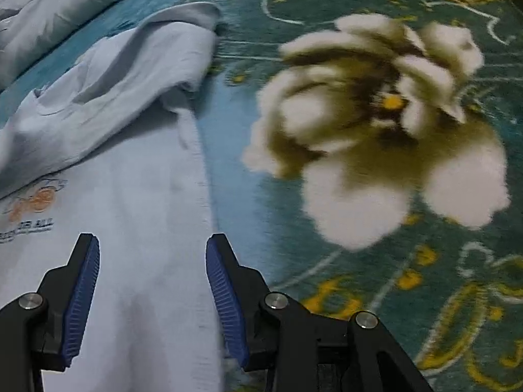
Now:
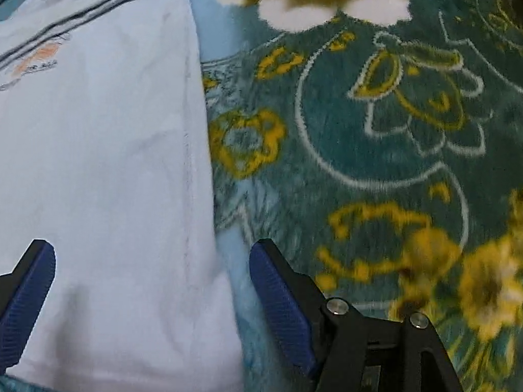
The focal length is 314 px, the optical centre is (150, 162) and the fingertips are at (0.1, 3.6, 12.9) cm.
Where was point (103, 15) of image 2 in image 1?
[102, 154]
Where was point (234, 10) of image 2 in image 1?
[268, 187]
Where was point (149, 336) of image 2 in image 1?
out of view
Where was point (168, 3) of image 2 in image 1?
[178, 160]
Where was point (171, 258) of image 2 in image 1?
out of view
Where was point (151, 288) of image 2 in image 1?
out of view
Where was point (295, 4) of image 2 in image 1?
[356, 183]
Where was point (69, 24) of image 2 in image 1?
[64, 163]
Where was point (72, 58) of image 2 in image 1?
[69, 224]
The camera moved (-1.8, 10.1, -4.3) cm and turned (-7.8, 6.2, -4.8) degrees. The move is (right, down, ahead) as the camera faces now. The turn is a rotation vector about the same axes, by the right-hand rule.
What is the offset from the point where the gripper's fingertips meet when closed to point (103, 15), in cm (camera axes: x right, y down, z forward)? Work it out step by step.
In image 1: (102, 154)
Lens distortion: too large to triangulate
Depth ≈ 27.8 cm
Right of the camera ≈ -4.5 cm
Down from the camera ≈ -14.3 cm
Offset = (right, down, depth) − fingertips = (-4.5, -14.3, 27.8) − (0.1, 3.6, 12.9) = (-4.6, -17.9, 14.9) cm
Is that point where the fingertips would close? no
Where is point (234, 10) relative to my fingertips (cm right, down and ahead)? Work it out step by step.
In image 1: (268, 187)
Lens distortion: too large to triangulate
Depth ≈ 19.2 cm
Right of the camera ≈ 5.8 cm
Down from the camera ≈ -10.5 cm
Offset = (right, down, depth) − fingertips = (5.8, -10.5, 19.2) − (0.1, 3.6, 12.9) = (5.7, -14.1, 6.3) cm
Is that point where the fingertips would close? no
